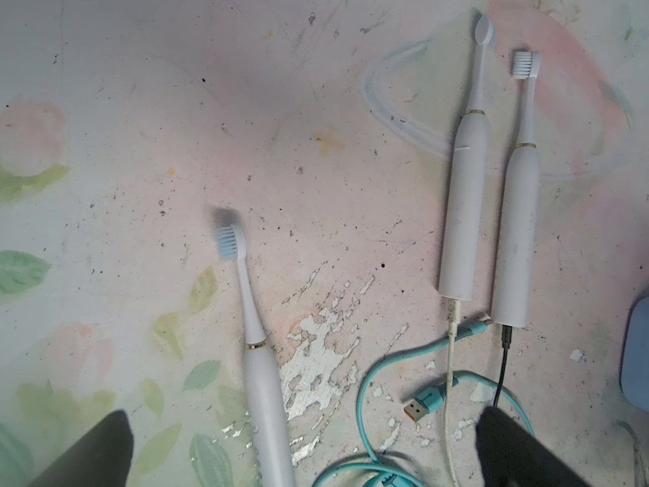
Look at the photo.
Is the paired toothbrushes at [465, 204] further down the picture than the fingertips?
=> no
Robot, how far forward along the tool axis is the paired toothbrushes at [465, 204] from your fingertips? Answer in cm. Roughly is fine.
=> ~18 cm
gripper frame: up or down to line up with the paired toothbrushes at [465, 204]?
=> down
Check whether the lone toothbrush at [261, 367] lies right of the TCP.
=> no
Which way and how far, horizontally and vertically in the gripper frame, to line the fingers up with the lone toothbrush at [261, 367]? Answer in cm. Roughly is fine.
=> 3 cm to the left and 10 cm down
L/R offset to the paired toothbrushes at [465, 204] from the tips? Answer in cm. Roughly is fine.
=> 12 cm to the right
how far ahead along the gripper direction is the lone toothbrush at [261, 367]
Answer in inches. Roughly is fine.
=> ~4 in
